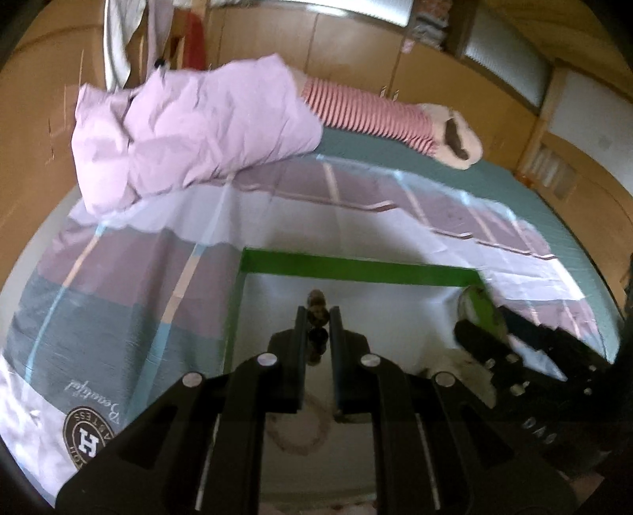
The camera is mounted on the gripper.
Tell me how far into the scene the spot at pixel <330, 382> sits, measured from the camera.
20.4 centimetres

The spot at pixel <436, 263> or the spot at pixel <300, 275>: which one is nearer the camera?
the spot at pixel <300, 275>

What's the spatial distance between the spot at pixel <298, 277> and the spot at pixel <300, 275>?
0.4 centimetres

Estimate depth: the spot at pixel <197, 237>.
30.0 centimetres

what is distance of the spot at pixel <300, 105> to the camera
47.5 centimetres

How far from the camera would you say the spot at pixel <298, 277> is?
24.0 centimetres

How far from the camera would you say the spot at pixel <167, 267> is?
25.4 centimetres

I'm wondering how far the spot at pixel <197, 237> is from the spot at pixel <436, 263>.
35.5 centimetres

